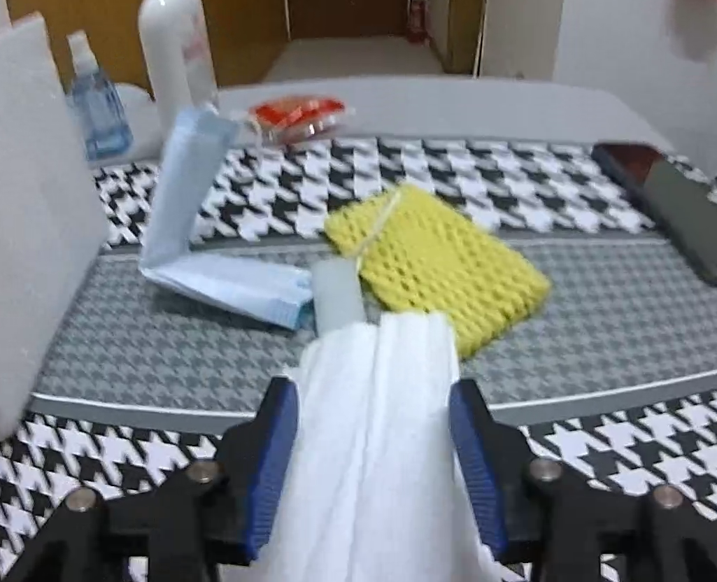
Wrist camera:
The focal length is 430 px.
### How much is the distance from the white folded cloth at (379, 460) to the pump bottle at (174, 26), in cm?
31.1

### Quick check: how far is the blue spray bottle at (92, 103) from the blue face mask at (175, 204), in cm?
22.5

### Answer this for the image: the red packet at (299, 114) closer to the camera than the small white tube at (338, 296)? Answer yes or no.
no

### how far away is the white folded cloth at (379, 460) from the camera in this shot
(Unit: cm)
11.3

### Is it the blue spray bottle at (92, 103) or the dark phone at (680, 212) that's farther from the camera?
blue spray bottle

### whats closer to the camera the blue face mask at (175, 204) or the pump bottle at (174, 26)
blue face mask

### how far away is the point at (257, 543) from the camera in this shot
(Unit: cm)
6.9

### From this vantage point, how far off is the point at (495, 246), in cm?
21.3

